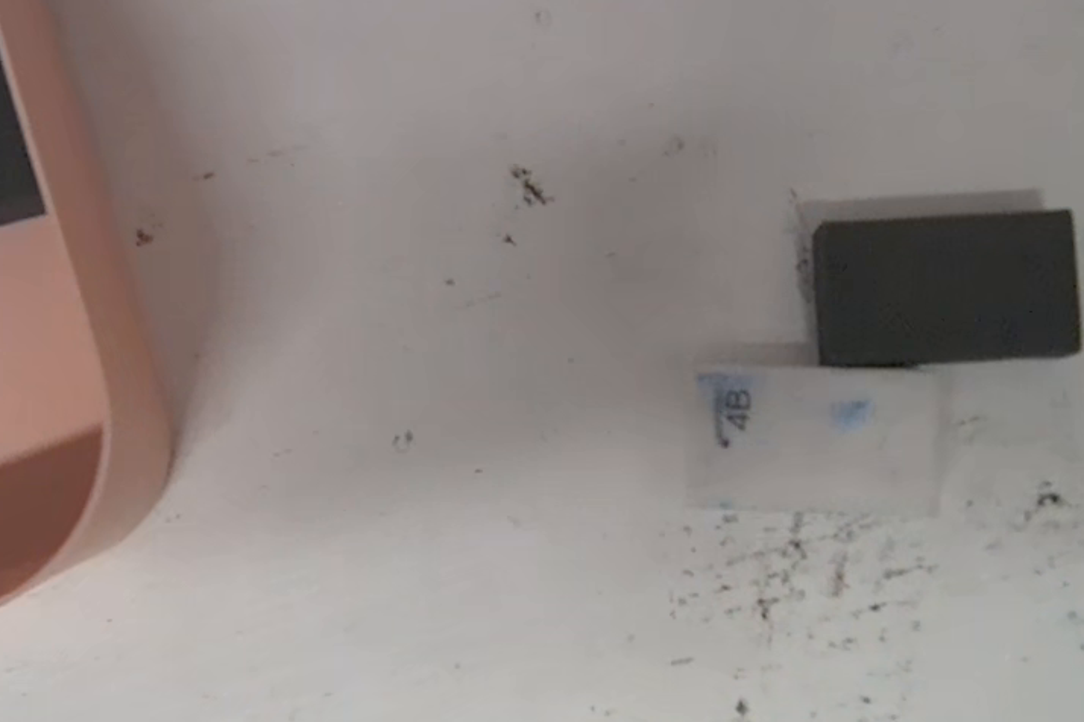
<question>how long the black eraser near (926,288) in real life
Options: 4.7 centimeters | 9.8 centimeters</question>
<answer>4.7 centimeters</answer>
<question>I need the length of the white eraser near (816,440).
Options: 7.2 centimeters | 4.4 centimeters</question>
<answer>4.4 centimeters</answer>
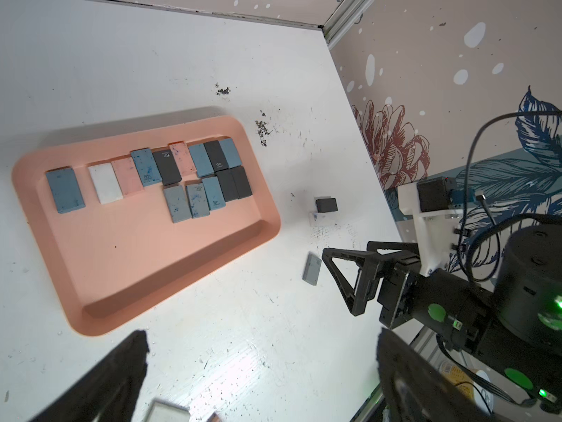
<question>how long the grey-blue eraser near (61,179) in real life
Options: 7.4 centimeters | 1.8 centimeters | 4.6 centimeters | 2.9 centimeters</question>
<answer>4.6 centimeters</answer>
